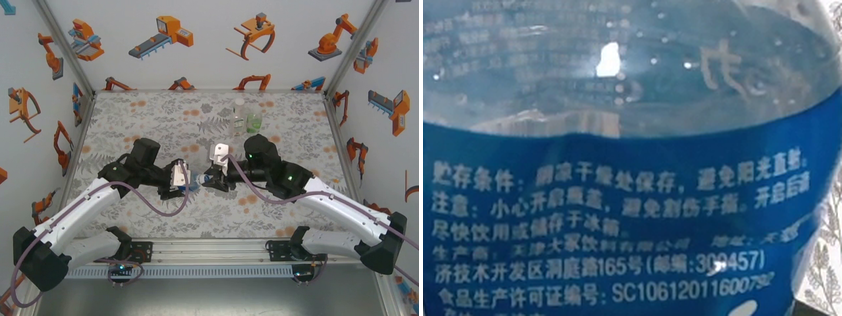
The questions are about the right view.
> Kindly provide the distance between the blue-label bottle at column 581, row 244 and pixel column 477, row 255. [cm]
1.0 cm.
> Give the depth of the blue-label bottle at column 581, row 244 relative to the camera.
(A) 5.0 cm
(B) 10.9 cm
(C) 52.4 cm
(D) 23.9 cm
(A)
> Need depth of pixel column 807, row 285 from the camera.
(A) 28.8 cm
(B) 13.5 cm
(A)
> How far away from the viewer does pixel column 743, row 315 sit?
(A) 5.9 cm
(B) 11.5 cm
(A)
